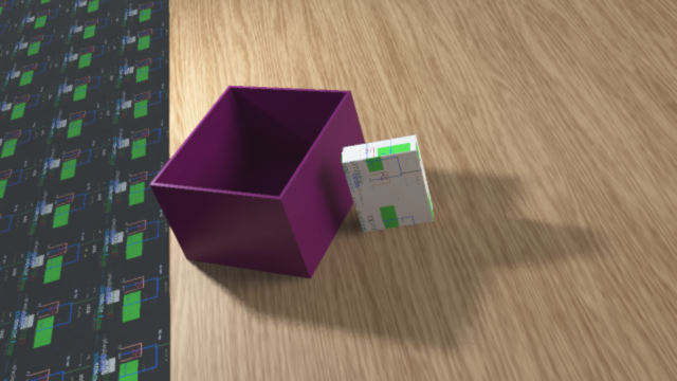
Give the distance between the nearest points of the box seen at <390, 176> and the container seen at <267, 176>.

about 2.2 cm

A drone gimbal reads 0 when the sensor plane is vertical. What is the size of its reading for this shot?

about 39 deg

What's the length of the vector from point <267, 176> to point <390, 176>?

about 22.9 cm

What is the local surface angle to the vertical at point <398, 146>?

about 90 deg

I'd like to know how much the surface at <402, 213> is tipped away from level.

about 90 deg

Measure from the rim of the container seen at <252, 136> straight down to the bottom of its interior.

about 11.5 cm

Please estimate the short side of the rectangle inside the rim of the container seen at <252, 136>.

about 16.1 cm

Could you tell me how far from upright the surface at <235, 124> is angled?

about 0 deg

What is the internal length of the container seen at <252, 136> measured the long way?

about 18.0 cm

